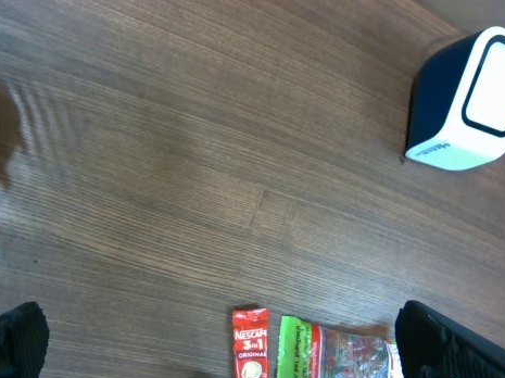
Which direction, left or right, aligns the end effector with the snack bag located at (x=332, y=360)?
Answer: right
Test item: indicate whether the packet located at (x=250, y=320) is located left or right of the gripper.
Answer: right
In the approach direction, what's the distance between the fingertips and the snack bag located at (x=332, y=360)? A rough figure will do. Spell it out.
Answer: sixteen centimetres
